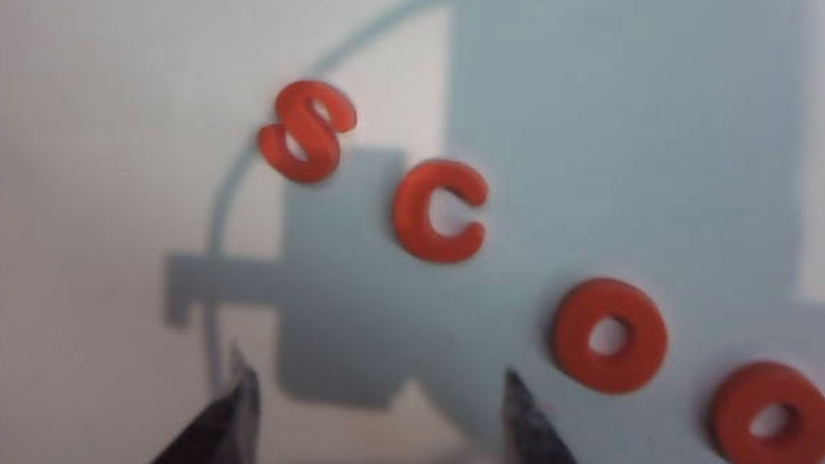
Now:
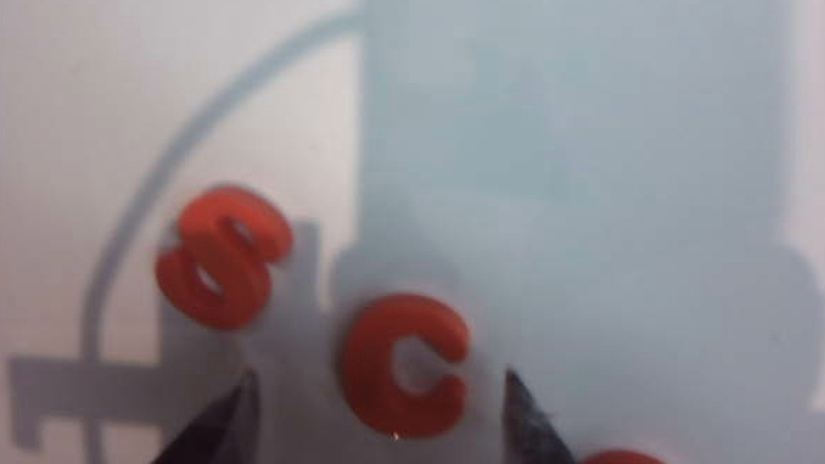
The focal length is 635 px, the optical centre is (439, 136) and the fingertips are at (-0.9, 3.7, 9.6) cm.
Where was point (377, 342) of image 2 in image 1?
[419, 191]
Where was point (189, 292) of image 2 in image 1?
[280, 155]
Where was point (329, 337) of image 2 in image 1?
[383, 191]
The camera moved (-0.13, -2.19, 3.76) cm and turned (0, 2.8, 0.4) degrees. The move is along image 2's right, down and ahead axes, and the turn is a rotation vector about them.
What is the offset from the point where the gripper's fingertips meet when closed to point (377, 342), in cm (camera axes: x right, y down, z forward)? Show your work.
In image 1: (419, 191)
Lens distortion: small
With the camera's turn undone = (419, 191) rotated by (0, -2.8, -0.4) degrees = (388, 191)
Shift in y = 191 - 342 = -151 px
Pixels from centre = 191 - 136 = 55 px
Depth = (focal length · move down - pixels from centre · move ahead) / shift = (635 · (-2.19) - 55 · 3.76) / (-151) = (-1390.65 - 206.8) / (-151) = -1597.45 / (-151) = 10.6 cm
Right of the camera = (x - centre x) · depth / focal length = (377 - 439) · 10.6 / 635 = -1.0 cm
Down from the camera = (y - centre y) · depth / focal length = (342 - 136) · 10.6 / 635 = 3.4 cm
From the fingertips = (right, down, depth) - fingertips = (-1.0, 3.4, 10.6) - (-0.9, 3.7, 9.6) = (-0.1, -0.3, 1.0) cm
Between the fingers? maybe
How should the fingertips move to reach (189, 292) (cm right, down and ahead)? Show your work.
In image 1: (280, 155)
Lens distortion: small
With the camera's turn undone = (280, 155) rotated by (0, -2.8, -0.4) degrees = (247, 156)
Shift in y = 156 - 292 = -136 px
Pixels from centre = 156 - 136 = 20 px
Depth = (focal length · move down - pixels from centre · move ahead) / shift = (635 · (-2.19) - 20 · 3.76) / (-136) = (-1390.65 - 75.2) / (-136) = -1465.85 / (-136) = 10.8 cm
Right of the camera = (x - centre x) · depth / focal length = (189 - 439) · 10.8 / 635 = -4.3 cm
Down from the camera = (y - centre y) · depth / focal length = (292 - 136) · 10.8 / 635 = 2.7 cm
From the fingertips = (right, down, depth) - fingertips = (-4.3, 2.7, 10.8) - (-0.9, 3.7, 9.6) = (-3.4, -1.0, 1.2) cm
Between the fingers? no
